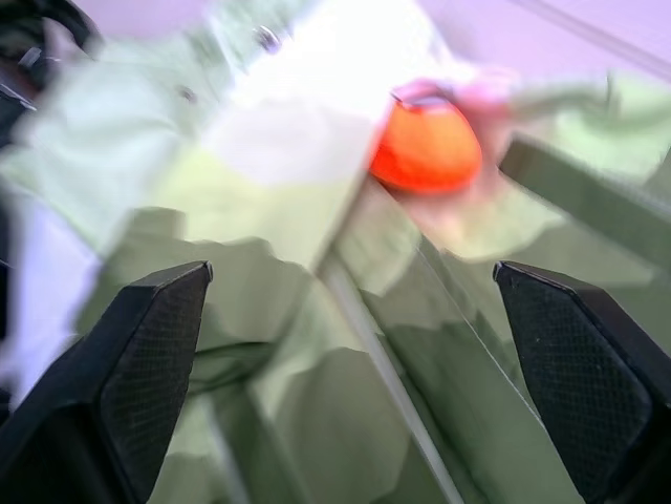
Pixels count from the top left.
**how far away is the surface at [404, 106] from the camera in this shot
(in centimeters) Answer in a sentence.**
The surface at [404, 106] sits 21.2 centimetres from the camera.

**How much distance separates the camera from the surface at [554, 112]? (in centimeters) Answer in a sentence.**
The distance between the camera and the surface at [554, 112] comes out to 20.3 centimetres.

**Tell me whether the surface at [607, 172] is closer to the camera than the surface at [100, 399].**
no

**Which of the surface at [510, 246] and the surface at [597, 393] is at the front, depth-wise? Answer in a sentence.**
When the surface at [510, 246] and the surface at [597, 393] are compared by distance to the camera, the closer is the surface at [597, 393].

